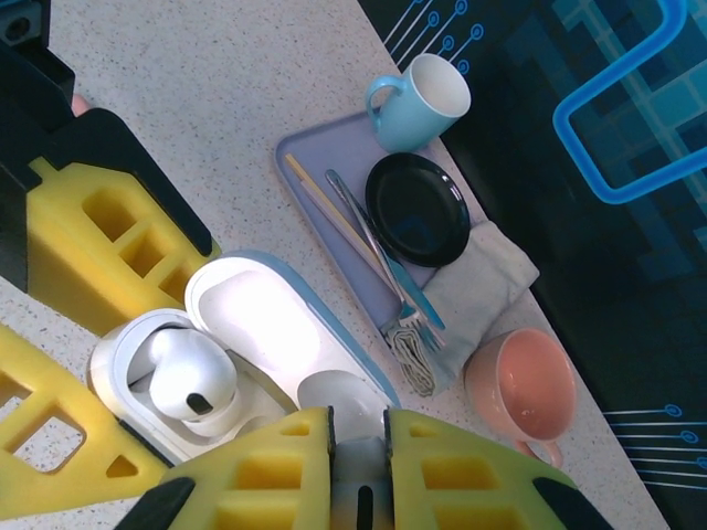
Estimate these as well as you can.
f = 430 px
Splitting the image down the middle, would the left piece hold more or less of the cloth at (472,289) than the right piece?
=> less
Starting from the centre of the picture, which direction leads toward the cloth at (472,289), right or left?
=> right
